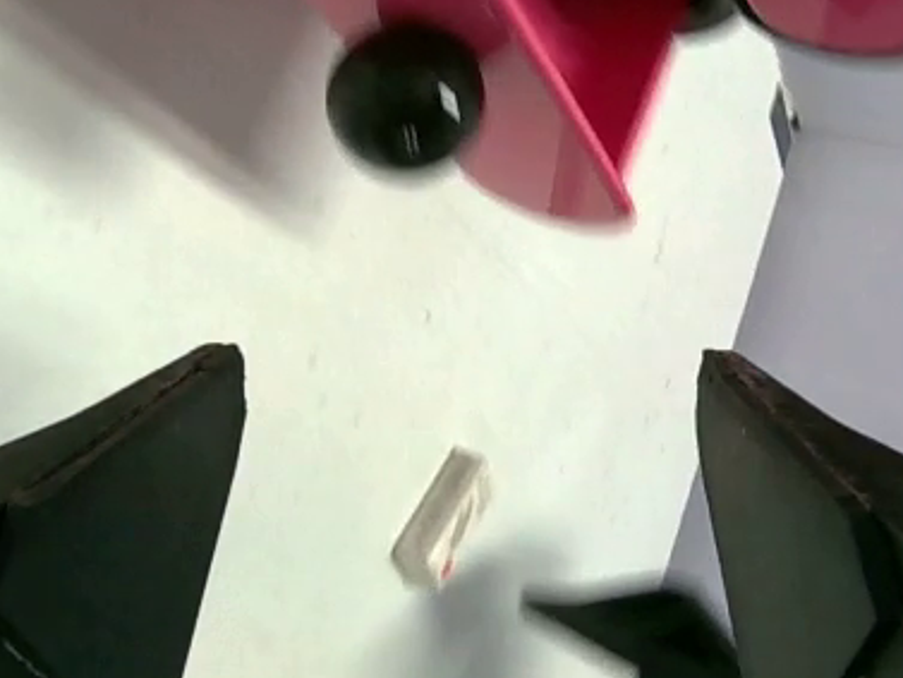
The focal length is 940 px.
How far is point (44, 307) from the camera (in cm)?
22.9
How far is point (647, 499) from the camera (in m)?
0.716
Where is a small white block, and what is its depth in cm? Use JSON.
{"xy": [456, 499], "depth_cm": 41.2}
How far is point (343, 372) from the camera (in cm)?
34.2
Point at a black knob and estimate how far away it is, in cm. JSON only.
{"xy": [408, 92], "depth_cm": 17.4}
